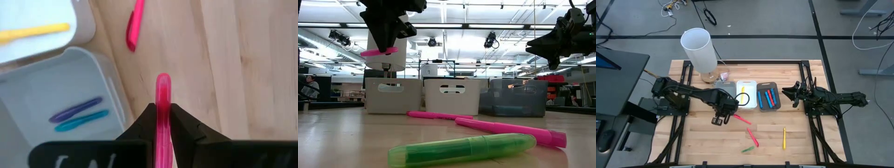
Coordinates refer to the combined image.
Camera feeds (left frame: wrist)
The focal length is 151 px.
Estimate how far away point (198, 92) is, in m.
0.240
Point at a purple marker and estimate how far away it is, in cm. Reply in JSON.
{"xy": [76, 109], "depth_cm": 23.4}
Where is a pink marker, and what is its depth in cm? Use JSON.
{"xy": [162, 112], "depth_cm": 9.9}
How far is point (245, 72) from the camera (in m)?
0.234
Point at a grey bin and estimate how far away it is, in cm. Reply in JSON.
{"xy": [111, 88], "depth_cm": 16.3}
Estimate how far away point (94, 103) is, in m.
0.233
